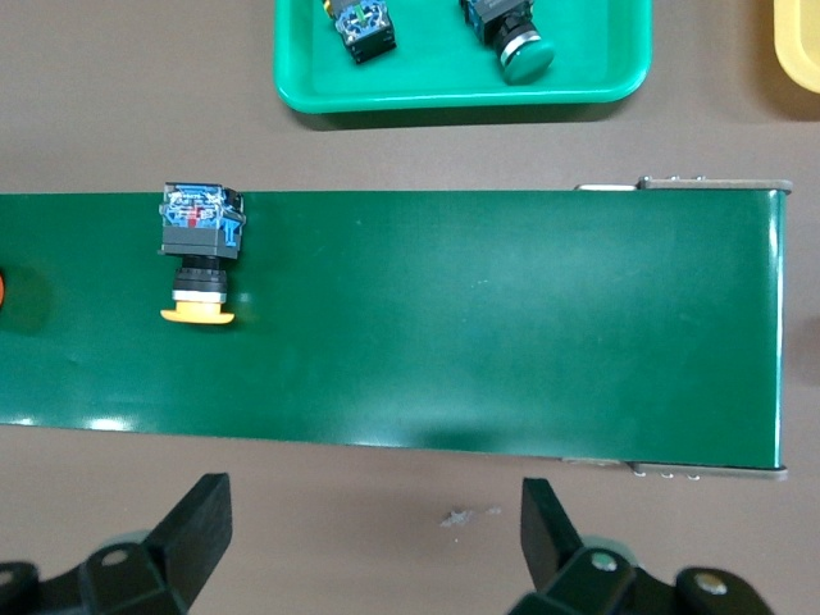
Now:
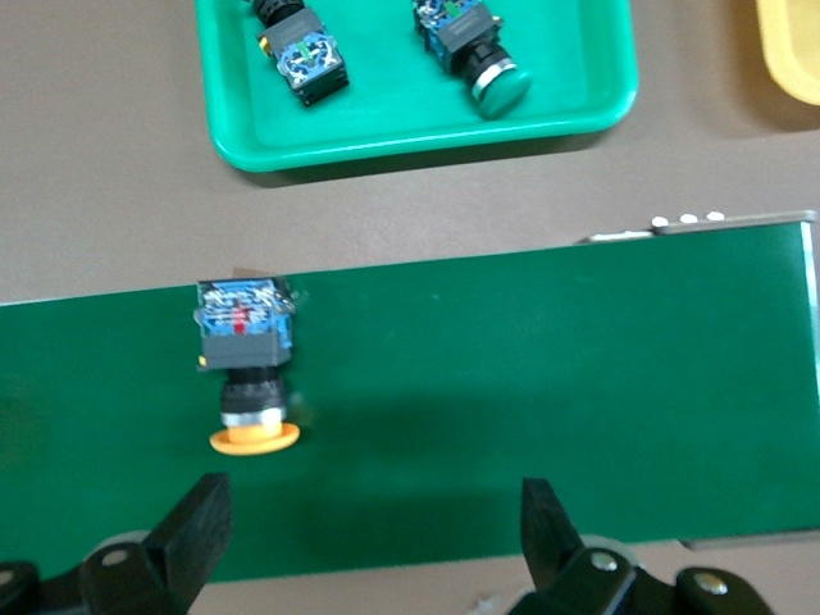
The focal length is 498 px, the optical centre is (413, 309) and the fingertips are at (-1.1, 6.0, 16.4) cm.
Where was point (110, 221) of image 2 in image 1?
[184, 146]
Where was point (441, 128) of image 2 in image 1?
[469, 89]
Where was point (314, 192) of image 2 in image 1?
[355, 138]
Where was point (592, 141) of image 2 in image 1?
[606, 114]
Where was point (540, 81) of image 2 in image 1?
[564, 56]
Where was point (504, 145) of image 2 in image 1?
[523, 108]
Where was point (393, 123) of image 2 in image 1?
[429, 82]
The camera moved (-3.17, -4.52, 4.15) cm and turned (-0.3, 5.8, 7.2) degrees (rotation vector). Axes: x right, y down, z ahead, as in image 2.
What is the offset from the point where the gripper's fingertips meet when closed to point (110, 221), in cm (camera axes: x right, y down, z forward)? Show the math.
Match in image 1: (184, 146)
Lens distortion: small
With the camera's turn undone = (184, 146) rotated by (0.3, -5.8, -7.2) degrees = (99, 169)
Shift in y = 169 - 221 = -52 px
Pixels from centre = 169 - 309 = -140 px
Depth = (focal length · move down - pixels from centre · move ahead) / shift = (498 · (-4.52) - (-140) · 4.15) / (-52) = (-2250.96 - (-581)) / (-52) = -1669.96 / (-52) = 32.1 cm
Right of the camera ≈ -19.7 cm
Down from the camera ≈ -5.8 cm
Offset = (right, down, depth) - fingertips = (-19.7, -5.8, 32.1) - (-1.1, 6.0, 16.4) = (-18.6, -11.8, 15.7) cm
Between the fingers? no
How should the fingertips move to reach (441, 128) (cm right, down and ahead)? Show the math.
Match in image 1: (469, 89)
Lens distortion: small
With the camera's turn undone = (469, 89) rotated by (0.3, -5.8, -7.2) degrees = (390, 85)
Shift in x = 390 - 441 = -51 px
Pixels from centre = 390 - 413 = -23 px
Depth = (focal length · move right - pixels from centre · move ahead) / shift = (498 · (-3.17) - (-23) · 4.15) / (-51) = (-1578.66 - (-95.45)) / (-51) = -1483.21 / (-51) = 29.1 cm
Right of the camera = (x - centre x) · depth / focal length = (441 - 413) · 29.1 / 498 = 1.6 cm
Down from the camera = (y - centre y) · depth / focal length = (128 - 309) · 29.1 / 498 = -10.6 cm
Offset = (right, down, depth) - fingertips = (1.6, -10.6, 29.1) - (-1.1, 6.0, 16.4) = (2.7, -16.6, 12.7) cm
Between the fingers? no
